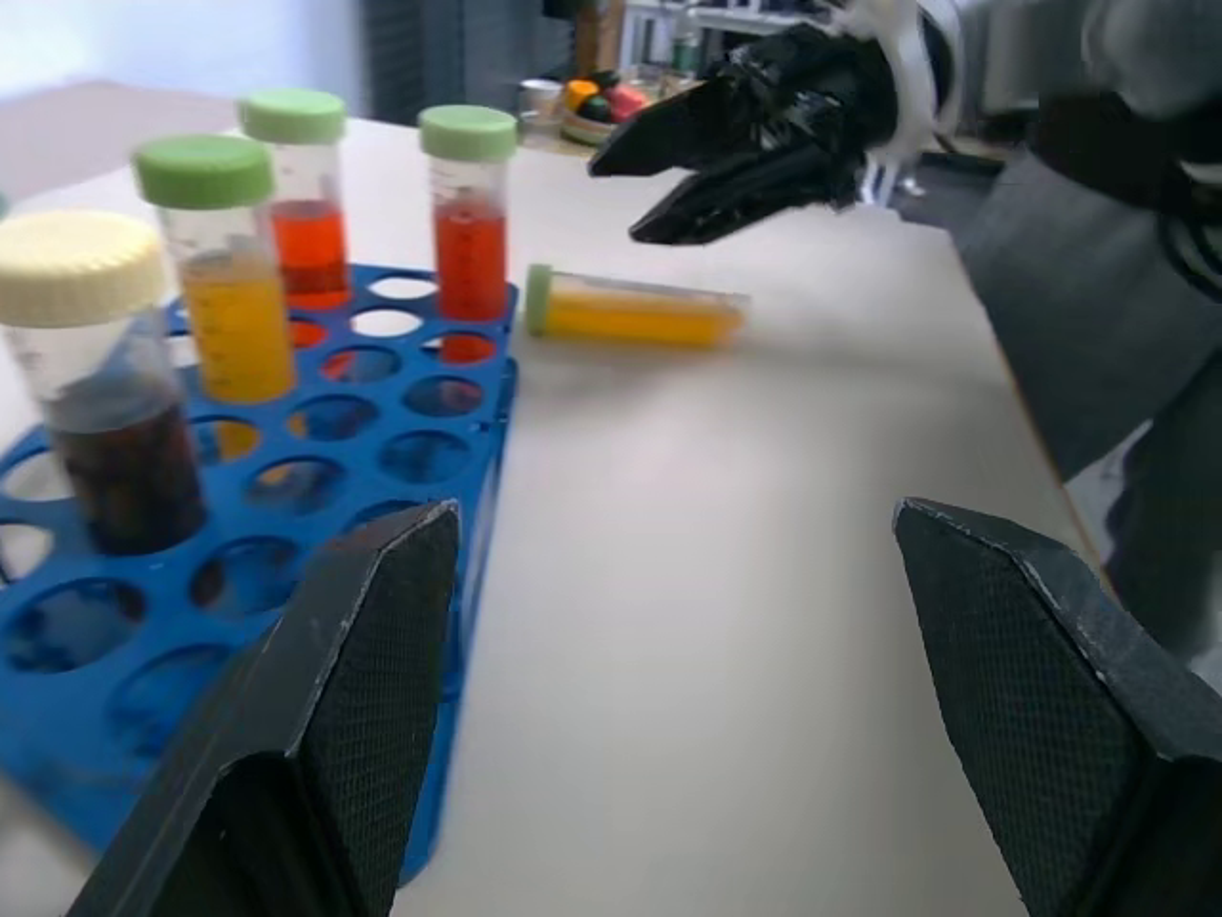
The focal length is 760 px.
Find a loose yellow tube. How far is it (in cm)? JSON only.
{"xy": [642, 314], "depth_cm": 38.7}
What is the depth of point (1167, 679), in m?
0.061
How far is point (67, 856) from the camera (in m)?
0.167
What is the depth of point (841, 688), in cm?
22.4
